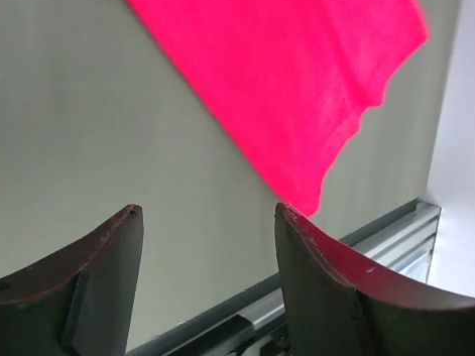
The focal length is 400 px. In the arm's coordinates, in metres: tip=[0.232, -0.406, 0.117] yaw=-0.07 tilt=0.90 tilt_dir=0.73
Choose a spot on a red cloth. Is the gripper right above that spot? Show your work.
Red cloth: at (287, 20)
Where the gripper would land: (94, 162)
Offset right in the image ≈ 0.150 m
Offset up in the image ≈ 0.081 m
Image right, in the arm's axes = (cos(yaw), sin(yaw)) = (cos(-0.07), sin(-0.07)) = (0.998, -0.070)
Image up, in the arm's axes = (-sin(yaw), cos(yaw)) = (0.070, 0.998)
Move = offset right × image right + offset up × image up = 0.150 × (0.998, -0.070) + 0.081 × (0.070, 0.998) = (0.155, 0.070) m
Goal = tip + move = (0.232, -0.406) + (0.155, 0.070) = (0.387, -0.336) m
Distance to move = √(0.155² + 0.070²) = 0.170 m
Lined up (within 0.02 m)? 0.170 ≥ 0.02, so no
